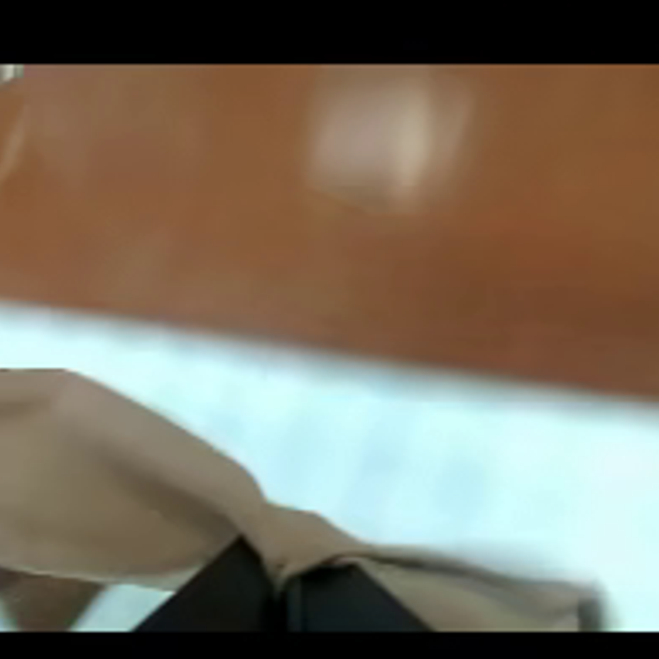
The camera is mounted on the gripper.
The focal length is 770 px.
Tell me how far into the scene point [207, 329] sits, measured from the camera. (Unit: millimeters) Close to 788 millimeters.
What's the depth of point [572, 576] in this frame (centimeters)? Point [572, 576] sits about 59.4 centimeters away.
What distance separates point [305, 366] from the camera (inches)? Depth: 29.3 inches.
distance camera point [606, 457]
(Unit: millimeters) About 640 millimeters.
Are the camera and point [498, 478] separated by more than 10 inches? yes
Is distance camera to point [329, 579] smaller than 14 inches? yes
